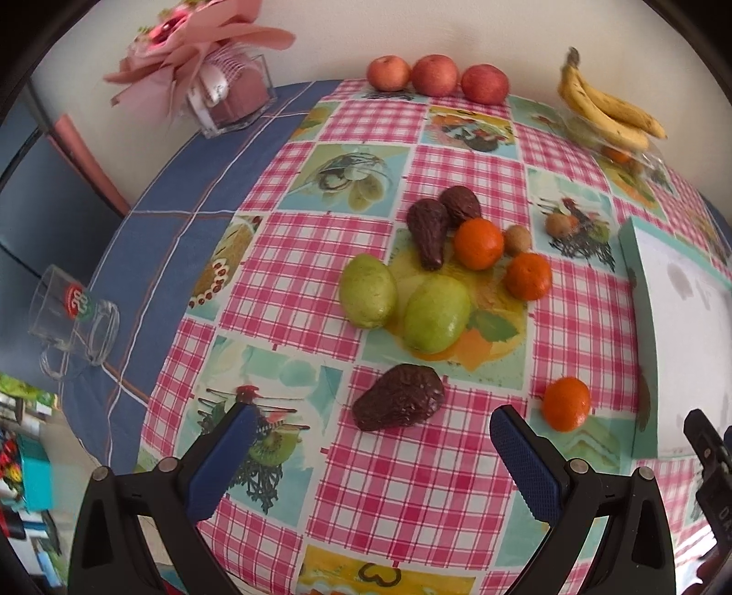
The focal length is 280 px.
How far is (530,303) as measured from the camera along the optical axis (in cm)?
19.1

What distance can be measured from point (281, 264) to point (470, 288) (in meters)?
0.156

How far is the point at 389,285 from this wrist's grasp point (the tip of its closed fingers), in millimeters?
72

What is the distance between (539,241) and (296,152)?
28.9 centimetres

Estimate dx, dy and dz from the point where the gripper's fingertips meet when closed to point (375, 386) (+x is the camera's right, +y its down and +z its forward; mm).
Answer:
(3, 3, 31)

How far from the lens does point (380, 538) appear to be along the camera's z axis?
138 mm

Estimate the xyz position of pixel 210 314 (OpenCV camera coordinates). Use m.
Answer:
(-0.141, -0.007, 0.218)

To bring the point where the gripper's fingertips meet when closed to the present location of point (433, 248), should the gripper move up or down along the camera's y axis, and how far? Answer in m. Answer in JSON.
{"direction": "up", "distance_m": 0.088}

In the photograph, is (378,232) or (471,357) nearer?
(471,357)

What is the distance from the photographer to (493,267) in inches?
8.08

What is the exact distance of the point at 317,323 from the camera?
0.667 ft

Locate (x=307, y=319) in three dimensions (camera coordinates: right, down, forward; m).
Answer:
(-0.047, -0.002, 0.205)

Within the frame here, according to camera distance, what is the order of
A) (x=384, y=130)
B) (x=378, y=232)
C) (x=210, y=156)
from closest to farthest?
(x=378, y=232) < (x=384, y=130) < (x=210, y=156)

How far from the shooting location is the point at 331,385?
185mm

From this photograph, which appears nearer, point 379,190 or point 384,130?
point 379,190

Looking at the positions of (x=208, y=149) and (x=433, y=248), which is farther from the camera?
(x=208, y=149)

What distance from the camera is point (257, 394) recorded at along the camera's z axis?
0.614 ft

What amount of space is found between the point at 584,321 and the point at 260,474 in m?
0.270

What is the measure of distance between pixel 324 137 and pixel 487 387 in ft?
1.082

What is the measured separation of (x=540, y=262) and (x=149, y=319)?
0.358m

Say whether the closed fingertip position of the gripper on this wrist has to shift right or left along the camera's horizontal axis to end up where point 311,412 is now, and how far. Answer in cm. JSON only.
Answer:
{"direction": "left", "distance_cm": 4.0}

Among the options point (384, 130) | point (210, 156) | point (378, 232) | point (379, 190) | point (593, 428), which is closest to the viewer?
point (593, 428)

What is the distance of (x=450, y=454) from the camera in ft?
0.520

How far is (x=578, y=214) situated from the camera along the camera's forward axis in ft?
0.714

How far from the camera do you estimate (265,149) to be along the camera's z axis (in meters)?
0.307

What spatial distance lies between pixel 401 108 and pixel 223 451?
41.7 centimetres

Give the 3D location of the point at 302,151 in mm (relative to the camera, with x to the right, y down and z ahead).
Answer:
(-84, -209, 290)
